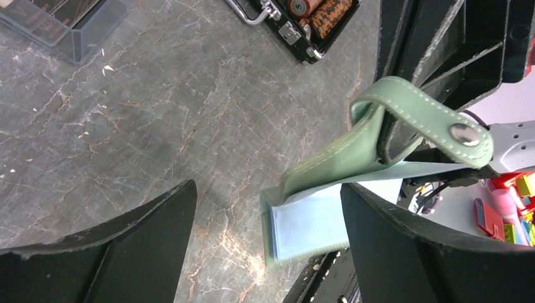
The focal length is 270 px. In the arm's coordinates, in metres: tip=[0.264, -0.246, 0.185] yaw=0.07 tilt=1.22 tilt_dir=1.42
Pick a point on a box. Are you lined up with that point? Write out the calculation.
Box: pixel (57, 25)
Where the gripper would land if it went straight down: (268, 186)
Error right in the image ≈ -0.135 m
Error up in the image ≈ 0.152 m
Image right, in the arm's axes = (cos(yaw), sin(yaw)) = (cos(0.07), sin(0.07)) = (0.998, 0.070)
Image up, in the arm's axes = (-sin(yaw), cos(yaw)) = (-0.070, 0.998)
Move = error right × image right + error up × image up = -0.135 × (0.998, 0.070) + 0.152 × (-0.070, 0.998) = (-0.145, 0.142) m
New position = tip + move = (0.264, -0.246) + (-0.145, 0.142) = (0.119, -0.104) m
Distance to move = √((-0.145)² + 0.142²) = 0.203 m
Lined up (within 0.02 m)? 0.203 ≥ 0.02, so no
